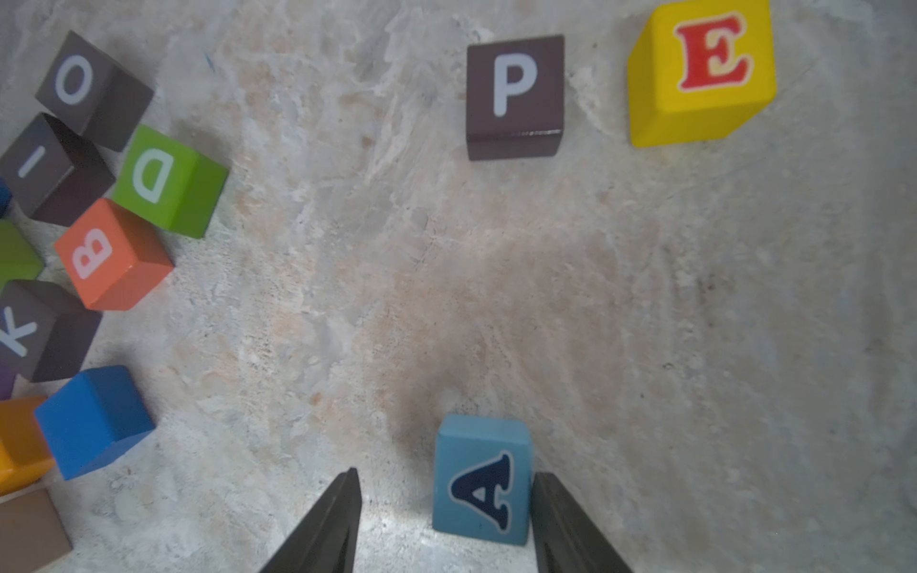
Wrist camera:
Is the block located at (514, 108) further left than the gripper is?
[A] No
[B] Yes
A
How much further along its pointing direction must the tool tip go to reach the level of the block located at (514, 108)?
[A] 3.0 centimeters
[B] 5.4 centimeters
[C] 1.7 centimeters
B
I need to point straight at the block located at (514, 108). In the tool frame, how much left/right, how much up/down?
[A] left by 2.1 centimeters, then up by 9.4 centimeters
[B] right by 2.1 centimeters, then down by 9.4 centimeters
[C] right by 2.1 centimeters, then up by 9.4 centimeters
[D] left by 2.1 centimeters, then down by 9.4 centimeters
C
